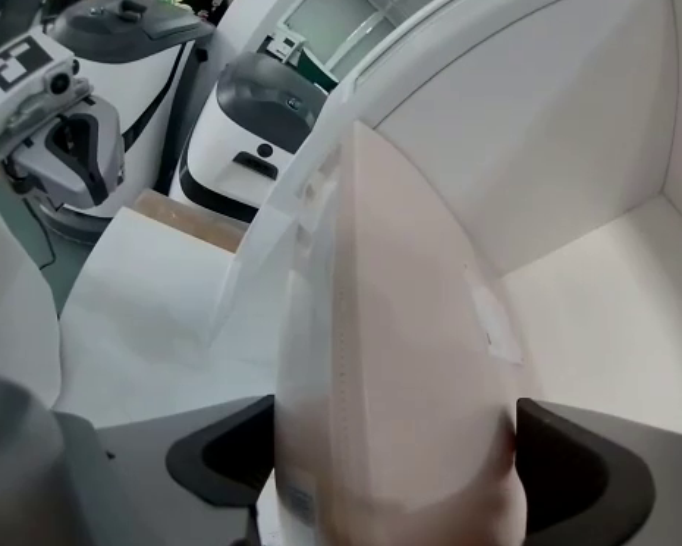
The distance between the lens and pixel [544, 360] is 0.152 m.
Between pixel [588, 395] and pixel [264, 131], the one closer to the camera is pixel [588, 395].
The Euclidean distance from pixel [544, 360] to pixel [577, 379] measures 0.038 m.
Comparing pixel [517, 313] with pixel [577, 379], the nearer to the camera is pixel [577, 379].
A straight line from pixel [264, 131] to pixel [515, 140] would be 0.769 m long.
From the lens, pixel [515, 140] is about 0.110 m away.
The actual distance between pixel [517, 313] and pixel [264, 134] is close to 0.830 m.
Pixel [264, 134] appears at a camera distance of 0.685 m.
